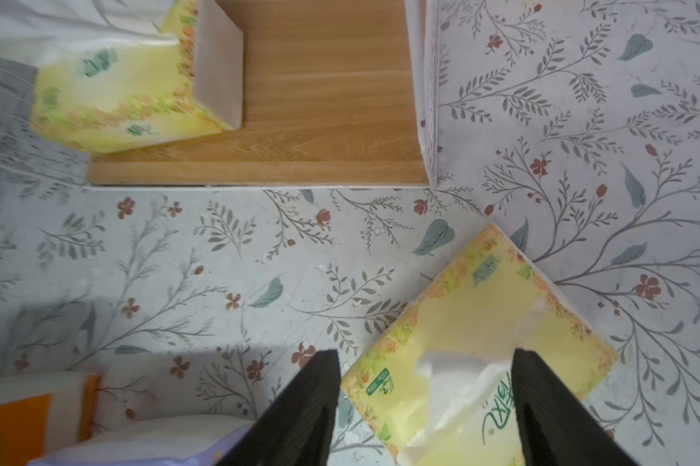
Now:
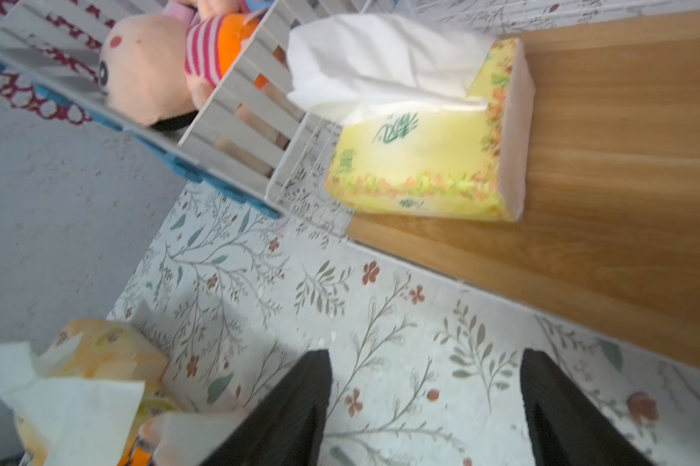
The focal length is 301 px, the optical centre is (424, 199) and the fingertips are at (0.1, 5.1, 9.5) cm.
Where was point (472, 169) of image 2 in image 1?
[172, 88]
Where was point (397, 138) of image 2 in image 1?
[100, 71]
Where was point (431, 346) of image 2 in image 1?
[193, 239]
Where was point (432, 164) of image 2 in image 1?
[138, 89]
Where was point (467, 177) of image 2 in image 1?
[170, 95]
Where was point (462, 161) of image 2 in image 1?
[164, 83]
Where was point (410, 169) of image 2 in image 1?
[119, 96]
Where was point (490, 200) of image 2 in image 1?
[196, 110]
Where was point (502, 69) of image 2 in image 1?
[188, 12]
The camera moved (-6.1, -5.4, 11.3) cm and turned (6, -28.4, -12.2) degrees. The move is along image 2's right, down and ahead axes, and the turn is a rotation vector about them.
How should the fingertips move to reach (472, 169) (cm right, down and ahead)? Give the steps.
In image 1: (172, 88)
Lens distortion: small
Corrected for the turn = (172, 88) rotated by (-6, 28.4, 12.2) degrees = (384, 116)
Disparity in x = 384 - 472 = -88 px
Pixels from centre = 384 - 424 = -40 px
Depth = (focal length · move right - pixels from centre · move ahead) / disparity = (301 · (-6.1) - (-40) · 11.3) / (-88) = (-1836.1 - (-452)) / (-88) = -1384.1 / (-88) = 15.7 cm
Right of the camera = (x - centre x) · depth / focal length = (472 - 424) · 15.7 / 301 = 2.5 cm
Down from the camera = (y - centre y) · depth / focal length = (169 - 199) · 15.7 / 301 = -1.6 cm
From the fingertips = (right, down, depth) - fingertips = (2.5, -1.6, 15.7) - (0.1, 5.1, 9.5) = (2.4, -6.7, 6.2) cm
If I closed now, would that point be between the fingertips? no
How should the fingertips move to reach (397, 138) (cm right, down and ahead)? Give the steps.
In image 1: (100, 71)
Lens distortion: small, but non-square pixels can throw off triangulation
Depth ≈ 17.4 cm
Right of the camera ≈ -1.5 cm
Down from the camera ≈ -3.3 cm
From the fingertips = (right, down, depth) - fingertips = (-1.5, -3.3, 17.4) - (0.1, 5.1, 9.5) = (-1.6, -8.4, 7.9) cm
If I closed now, would that point be between the fingertips? no
